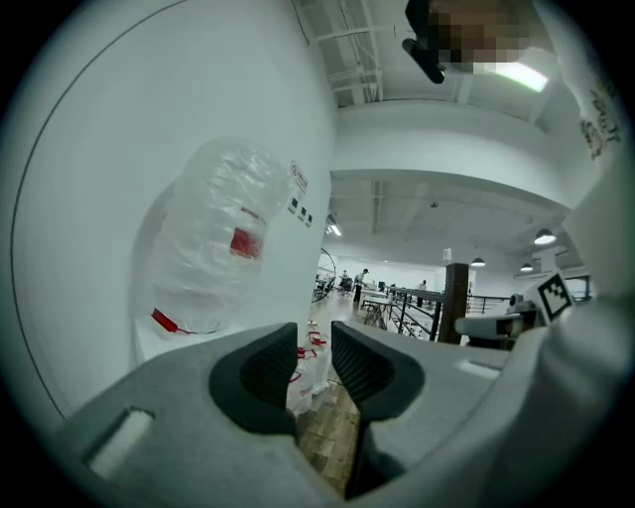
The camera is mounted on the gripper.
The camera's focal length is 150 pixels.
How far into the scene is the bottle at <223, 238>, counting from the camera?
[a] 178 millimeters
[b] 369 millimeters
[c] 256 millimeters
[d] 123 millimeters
c
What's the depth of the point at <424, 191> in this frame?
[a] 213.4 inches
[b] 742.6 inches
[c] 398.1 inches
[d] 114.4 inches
d
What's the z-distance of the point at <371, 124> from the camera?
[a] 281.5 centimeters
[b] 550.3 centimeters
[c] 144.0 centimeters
c
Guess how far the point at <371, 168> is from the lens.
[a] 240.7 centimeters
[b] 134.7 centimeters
b
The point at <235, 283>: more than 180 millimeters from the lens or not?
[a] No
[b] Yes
b
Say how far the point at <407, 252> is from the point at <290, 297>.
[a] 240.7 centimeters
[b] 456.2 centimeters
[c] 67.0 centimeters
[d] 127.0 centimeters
b
